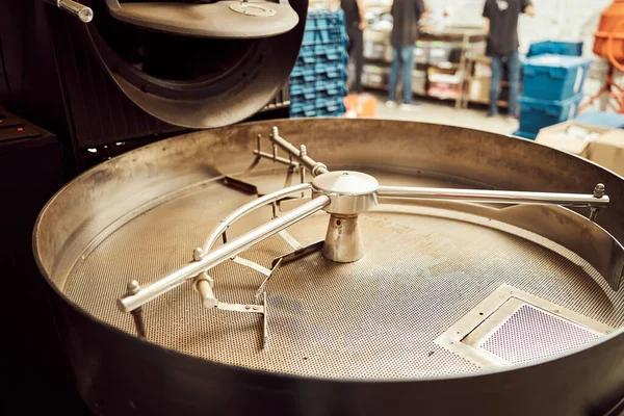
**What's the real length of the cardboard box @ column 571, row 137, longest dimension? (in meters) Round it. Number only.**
0.5

